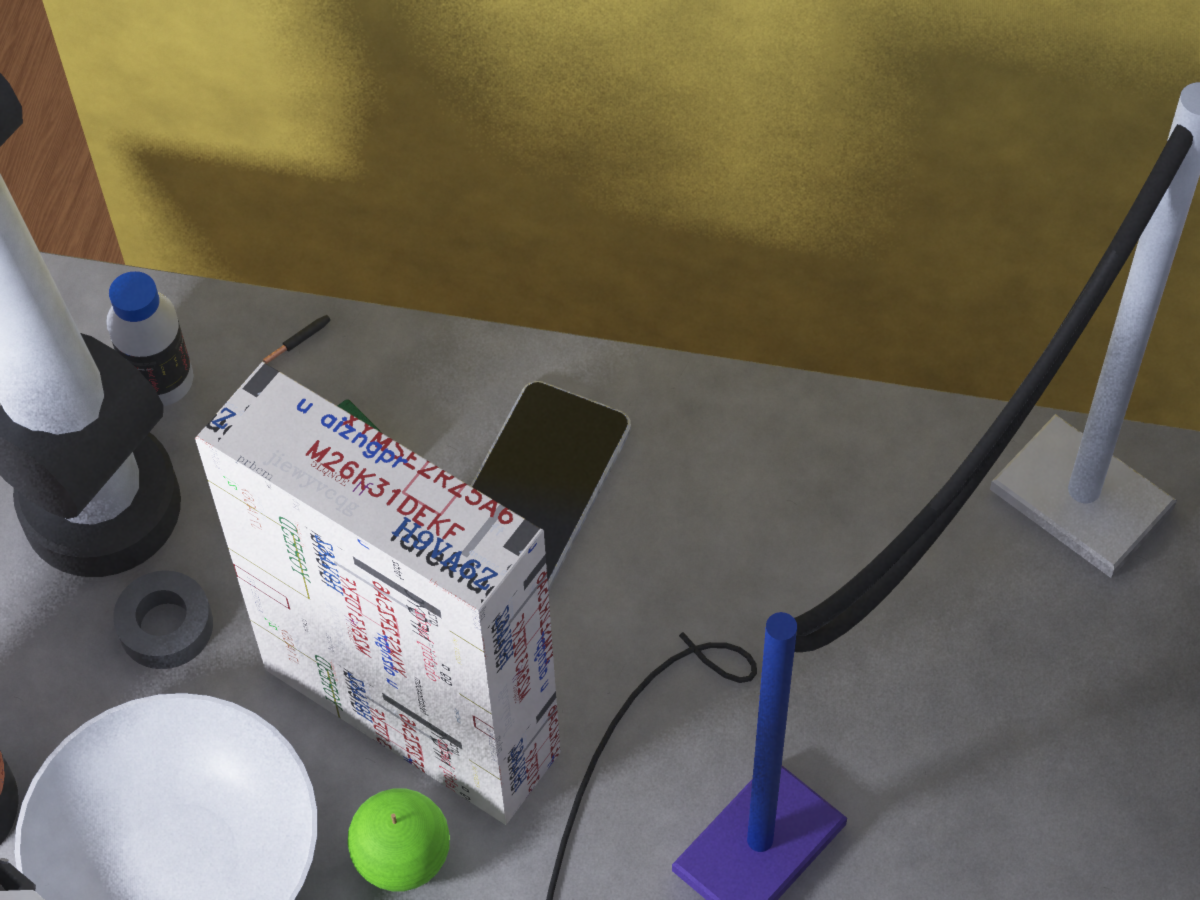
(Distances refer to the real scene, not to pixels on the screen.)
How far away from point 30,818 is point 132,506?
21.7 centimetres

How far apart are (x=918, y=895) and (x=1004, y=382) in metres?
0.56

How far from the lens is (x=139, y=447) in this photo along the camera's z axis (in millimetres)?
1649

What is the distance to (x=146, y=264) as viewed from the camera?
207.1cm

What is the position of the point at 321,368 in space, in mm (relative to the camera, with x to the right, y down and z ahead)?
(-186, -54, 1718)

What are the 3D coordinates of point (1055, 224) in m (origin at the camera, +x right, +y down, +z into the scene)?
(0.317, -0.157, 1.791)

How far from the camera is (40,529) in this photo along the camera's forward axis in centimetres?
162.0

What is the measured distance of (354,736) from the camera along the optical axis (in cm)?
158.3

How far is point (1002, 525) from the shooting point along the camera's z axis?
1.65 metres

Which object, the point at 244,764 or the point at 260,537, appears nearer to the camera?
the point at 260,537

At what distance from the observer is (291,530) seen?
54.25 inches

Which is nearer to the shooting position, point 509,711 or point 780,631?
point 780,631

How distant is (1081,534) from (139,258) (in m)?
0.83

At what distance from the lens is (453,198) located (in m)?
1.91

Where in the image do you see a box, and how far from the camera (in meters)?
(388,589), 1.357 meters

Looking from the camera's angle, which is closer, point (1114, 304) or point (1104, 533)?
point (1104, 533)

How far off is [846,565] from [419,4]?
18.52 inches

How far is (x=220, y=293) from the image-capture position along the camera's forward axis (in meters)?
1.75
